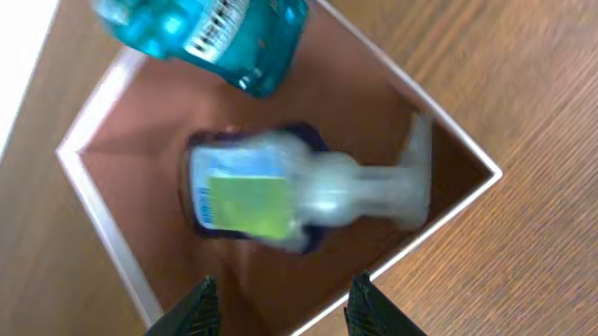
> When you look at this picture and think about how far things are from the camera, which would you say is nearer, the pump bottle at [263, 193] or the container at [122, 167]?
the pump bottle
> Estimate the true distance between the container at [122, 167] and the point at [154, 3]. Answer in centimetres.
approx. 15.6 cm
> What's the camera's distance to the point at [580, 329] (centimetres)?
approx. 18.5 cm
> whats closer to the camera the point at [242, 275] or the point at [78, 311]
the point at [242, 275]
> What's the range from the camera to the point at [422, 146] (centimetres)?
approx. 22.0 cm
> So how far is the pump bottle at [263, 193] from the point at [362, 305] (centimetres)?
approx. 13.0 cm
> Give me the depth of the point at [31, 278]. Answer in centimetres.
approx. 41.4 cm
